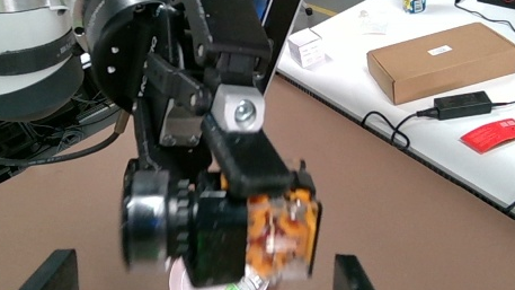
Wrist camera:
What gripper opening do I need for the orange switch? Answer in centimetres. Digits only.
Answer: 3.2
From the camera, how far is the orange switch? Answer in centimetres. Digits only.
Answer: 19.3
